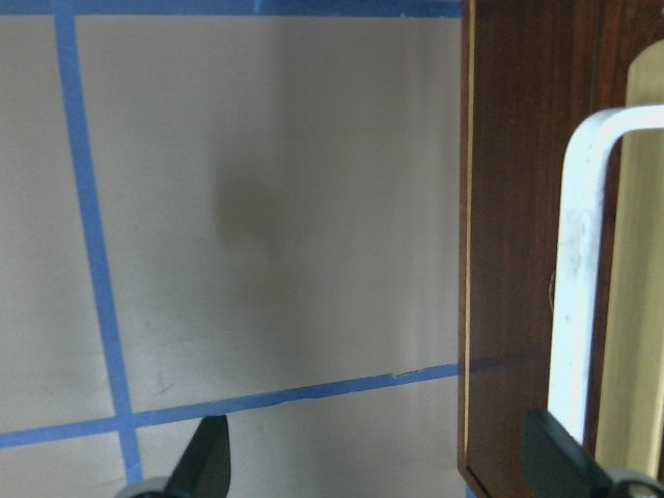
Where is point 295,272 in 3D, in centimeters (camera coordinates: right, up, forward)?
(-2.5, -1.4, 30.6)

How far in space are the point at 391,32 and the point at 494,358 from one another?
0.208 meters

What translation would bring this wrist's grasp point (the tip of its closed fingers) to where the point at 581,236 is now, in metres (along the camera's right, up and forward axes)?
(0.073, 0.063, 0.006)

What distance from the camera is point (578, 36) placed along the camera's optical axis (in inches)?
8.03

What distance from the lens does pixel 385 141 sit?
30.0cm

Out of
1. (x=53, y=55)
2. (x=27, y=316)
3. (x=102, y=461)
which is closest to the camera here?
(x=53, y=55)

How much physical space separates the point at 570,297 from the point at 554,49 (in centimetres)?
11.8

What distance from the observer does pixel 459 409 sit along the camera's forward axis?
354 millimetres

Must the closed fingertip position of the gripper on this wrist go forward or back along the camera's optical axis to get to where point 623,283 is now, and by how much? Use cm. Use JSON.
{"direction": "forward", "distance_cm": 2.5}

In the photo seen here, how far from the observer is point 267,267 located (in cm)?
30.1

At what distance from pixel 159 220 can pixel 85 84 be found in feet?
0.266

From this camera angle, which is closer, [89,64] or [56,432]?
[89,64]

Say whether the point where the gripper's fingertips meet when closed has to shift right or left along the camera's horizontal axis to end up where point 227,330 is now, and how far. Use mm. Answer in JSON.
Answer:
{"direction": "left", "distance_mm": 80}

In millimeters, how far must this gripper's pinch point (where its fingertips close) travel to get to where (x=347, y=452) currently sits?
203

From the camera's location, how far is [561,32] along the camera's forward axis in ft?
0.696

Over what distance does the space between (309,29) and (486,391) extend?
249 millimetres

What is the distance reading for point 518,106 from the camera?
9.80 inches

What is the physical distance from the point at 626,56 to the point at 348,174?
158mm

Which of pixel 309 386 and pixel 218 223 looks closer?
pixel 218 223

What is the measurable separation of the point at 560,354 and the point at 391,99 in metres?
0.182

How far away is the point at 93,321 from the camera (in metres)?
0.284

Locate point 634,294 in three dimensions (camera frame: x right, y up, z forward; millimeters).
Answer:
(113, -16, 181)

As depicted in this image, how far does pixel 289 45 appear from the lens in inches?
10.85

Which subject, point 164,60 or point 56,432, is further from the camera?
point 56,432

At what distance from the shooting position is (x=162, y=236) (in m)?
0.282

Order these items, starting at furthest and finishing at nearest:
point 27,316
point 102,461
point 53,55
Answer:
point 102,461 > point 27,316 > point 53,55

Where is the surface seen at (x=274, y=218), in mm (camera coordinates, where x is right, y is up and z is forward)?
(-37, 20, 295)
